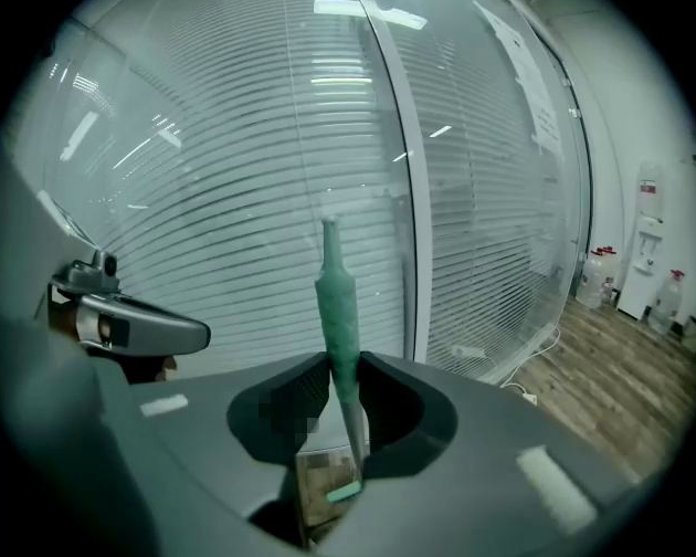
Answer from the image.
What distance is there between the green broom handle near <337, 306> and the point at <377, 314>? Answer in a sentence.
Measured in 3D, the distance from the green broom handle near <337, 306> to the point at <377, 314> is 10.7 in.
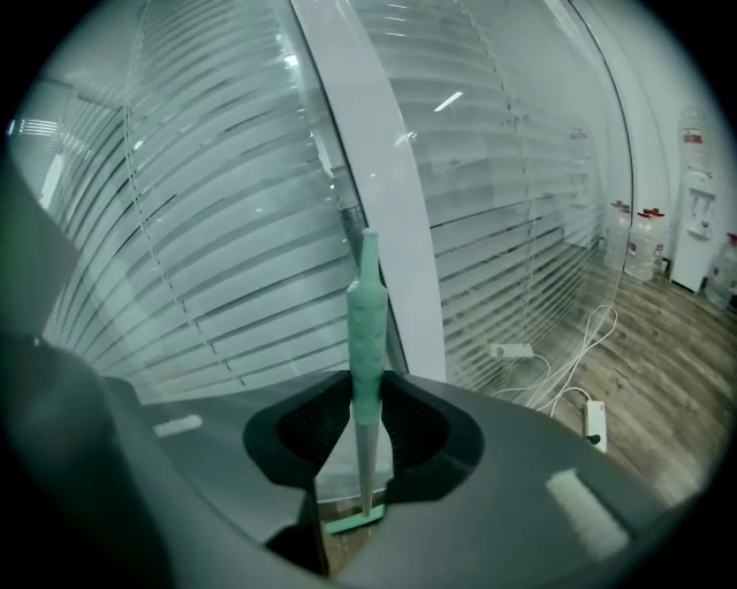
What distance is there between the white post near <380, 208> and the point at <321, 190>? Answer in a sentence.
Measured in 3D, the distance from the white post near <380, 208> to the point at <321, 190> is 2.1 in.
